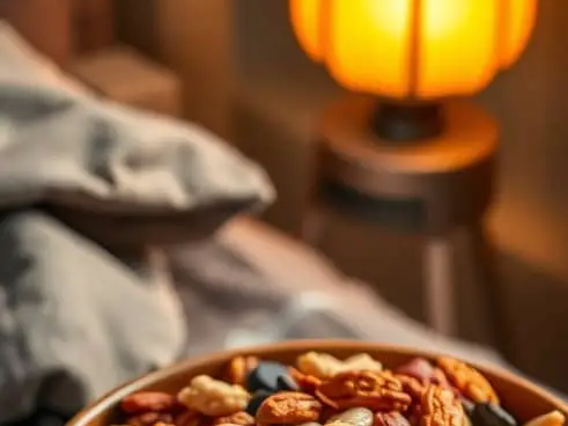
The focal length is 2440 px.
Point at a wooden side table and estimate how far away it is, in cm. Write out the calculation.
Location: (415, 196)
Opposite edges: (327, 108), (510, 354)
Size in pixels = √((510 - 327)² + (354 - 108)²) = 307 px
True size ≈ 21.6 cm
Distance = focal length × true size / size in pixels = 2440 × 21.6 / 307 = 171.7 cm
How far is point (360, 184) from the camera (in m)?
1.707
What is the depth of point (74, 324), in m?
1.277
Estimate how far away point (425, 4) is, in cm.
160.3
